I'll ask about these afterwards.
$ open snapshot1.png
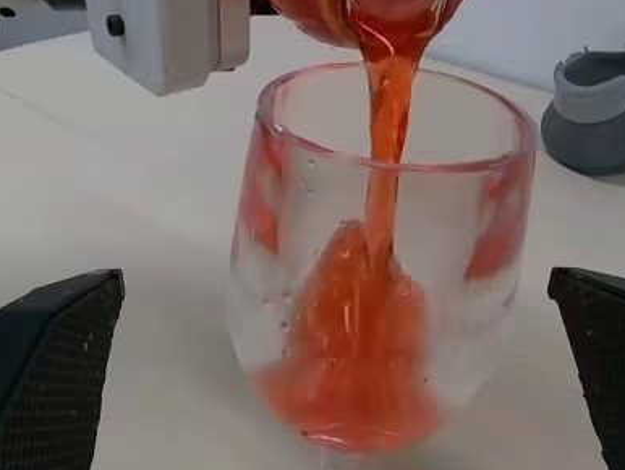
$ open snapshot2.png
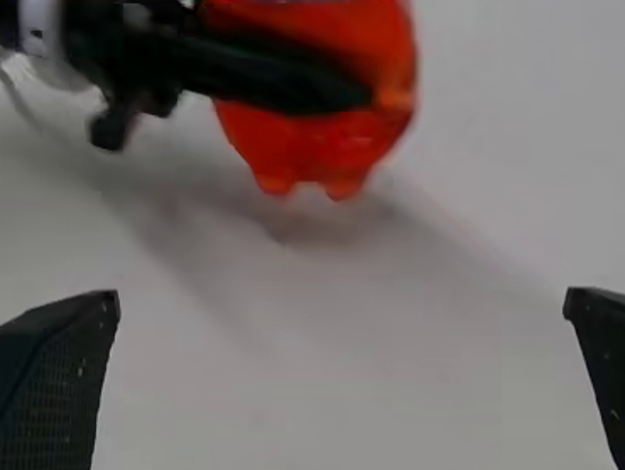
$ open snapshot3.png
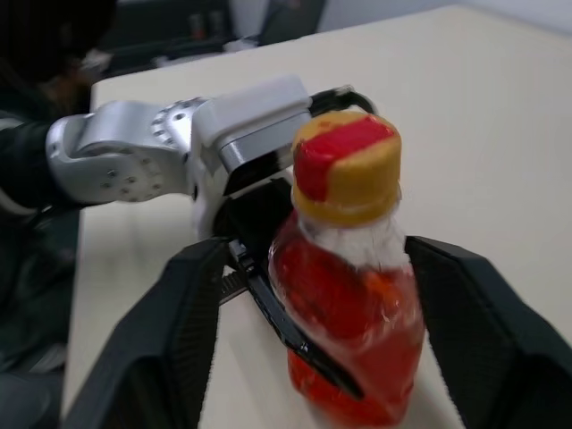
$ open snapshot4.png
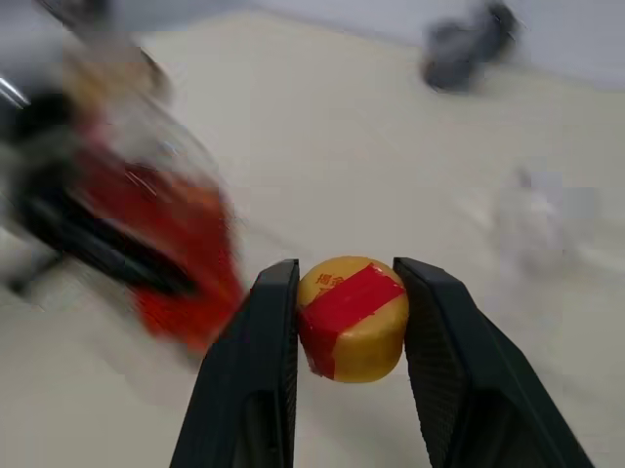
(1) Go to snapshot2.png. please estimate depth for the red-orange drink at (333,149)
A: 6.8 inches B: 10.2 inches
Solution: B
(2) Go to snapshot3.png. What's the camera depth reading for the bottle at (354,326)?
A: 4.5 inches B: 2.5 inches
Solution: A
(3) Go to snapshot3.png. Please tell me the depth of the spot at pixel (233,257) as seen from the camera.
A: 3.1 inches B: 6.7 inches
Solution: B
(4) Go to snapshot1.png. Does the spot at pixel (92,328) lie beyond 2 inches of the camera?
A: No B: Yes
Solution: B
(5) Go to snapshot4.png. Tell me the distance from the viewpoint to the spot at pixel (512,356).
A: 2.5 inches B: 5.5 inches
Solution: A
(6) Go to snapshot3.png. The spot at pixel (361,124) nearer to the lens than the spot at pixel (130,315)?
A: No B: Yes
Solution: A
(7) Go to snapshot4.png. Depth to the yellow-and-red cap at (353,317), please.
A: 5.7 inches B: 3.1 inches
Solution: B
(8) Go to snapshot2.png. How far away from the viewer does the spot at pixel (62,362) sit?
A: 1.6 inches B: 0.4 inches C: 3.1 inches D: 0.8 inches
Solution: C
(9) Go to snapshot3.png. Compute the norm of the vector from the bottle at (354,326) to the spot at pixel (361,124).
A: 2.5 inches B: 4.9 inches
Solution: A
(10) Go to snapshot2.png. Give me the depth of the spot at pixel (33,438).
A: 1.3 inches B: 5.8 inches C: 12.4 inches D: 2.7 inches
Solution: D
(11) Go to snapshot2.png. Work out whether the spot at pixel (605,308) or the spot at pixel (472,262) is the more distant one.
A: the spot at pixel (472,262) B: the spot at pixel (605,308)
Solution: A
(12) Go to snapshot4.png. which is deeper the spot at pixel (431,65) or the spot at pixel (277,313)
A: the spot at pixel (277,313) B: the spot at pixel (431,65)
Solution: B
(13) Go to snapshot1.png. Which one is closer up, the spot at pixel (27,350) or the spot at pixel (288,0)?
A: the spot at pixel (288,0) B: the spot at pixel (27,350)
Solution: B
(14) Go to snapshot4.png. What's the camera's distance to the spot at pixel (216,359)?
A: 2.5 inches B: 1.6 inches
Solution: A
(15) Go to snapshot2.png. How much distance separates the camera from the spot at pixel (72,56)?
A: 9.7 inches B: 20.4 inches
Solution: A
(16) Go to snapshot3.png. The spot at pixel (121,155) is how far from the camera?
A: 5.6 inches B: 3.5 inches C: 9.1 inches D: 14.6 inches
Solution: C
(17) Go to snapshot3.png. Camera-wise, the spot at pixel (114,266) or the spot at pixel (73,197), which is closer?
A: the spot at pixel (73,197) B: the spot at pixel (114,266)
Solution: A
